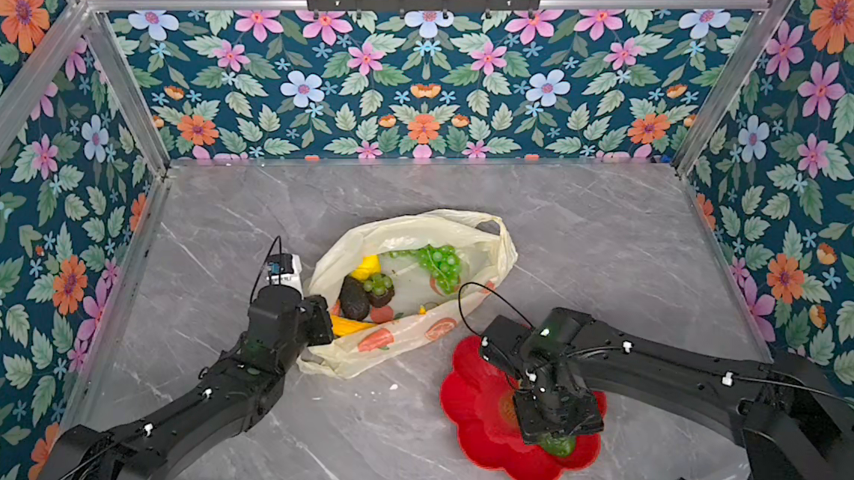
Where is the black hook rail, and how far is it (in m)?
(403, 2), 0.939 m
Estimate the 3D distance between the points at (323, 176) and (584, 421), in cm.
72.6
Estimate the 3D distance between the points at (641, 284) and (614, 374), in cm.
53.9
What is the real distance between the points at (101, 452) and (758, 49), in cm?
118.1
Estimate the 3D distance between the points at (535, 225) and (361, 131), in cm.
42.5
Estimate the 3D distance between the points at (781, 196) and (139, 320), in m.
1.169
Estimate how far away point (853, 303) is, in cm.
82.7
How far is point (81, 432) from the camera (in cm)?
46.0
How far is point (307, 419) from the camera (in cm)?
88.0
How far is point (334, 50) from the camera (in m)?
1.052
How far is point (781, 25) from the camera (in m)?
0.970
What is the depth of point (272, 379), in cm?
67.6
